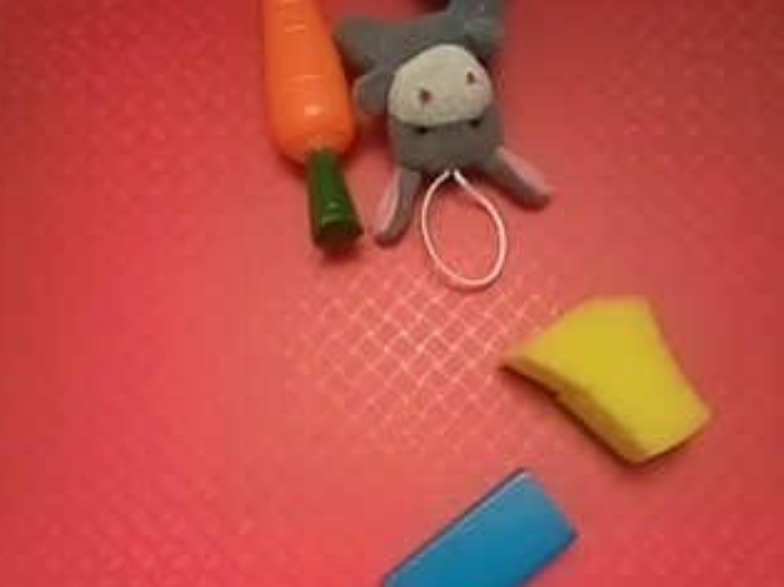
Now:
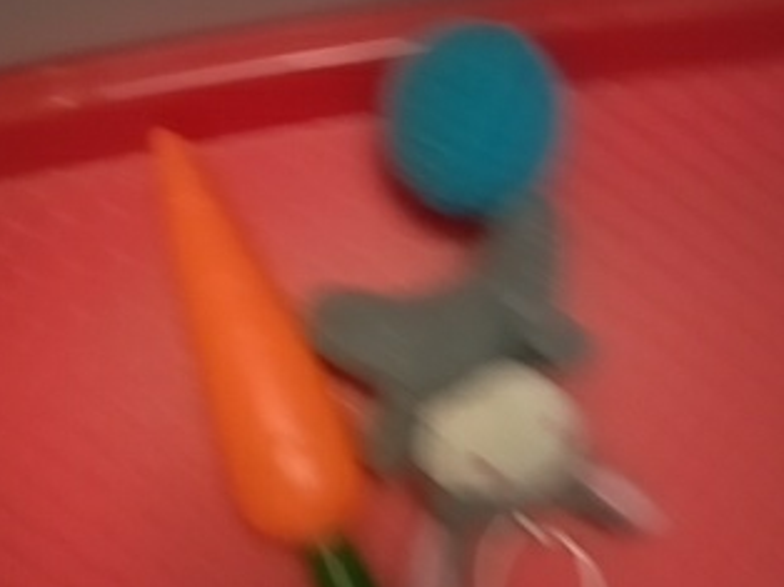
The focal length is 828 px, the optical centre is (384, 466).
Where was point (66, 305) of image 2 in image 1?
[195, 24]
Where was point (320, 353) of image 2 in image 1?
[341, 51]
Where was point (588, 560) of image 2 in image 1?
[500, 215]
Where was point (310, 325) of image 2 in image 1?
[338, 35]
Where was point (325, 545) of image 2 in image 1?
[322, 159]
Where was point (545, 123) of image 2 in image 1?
out of view
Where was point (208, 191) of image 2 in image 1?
out of view
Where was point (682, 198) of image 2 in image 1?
[599, 5]
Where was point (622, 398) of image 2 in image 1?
[542, 119]
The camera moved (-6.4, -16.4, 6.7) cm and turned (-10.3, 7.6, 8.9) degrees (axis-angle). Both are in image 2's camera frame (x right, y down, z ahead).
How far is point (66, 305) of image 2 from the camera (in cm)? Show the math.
In image 1: (195, 24)
Lens distortion: too large to triangulate
Depth by eye ≈ 19.0 cm
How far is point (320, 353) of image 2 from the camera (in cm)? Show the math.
In image 1: (341, 51)
Lens distortion: small
With the camera's turn undone = (341, 51) rotated by (10.3, -7.6, -8.9) degrees = (132, -145)
Parallax in y = -145 - 353 = -498 px
Pixels from centre = -145 - 466 = -611 px
Depth = (focal length · move down - pixels from centre · move ahead) / parallax = (828 · (-16.4) - (-611) · 6.7) / (-498) = (-13579.2 - (-4093.7)) / (-498) = -9485.5 / (-498) = 19.0 cm
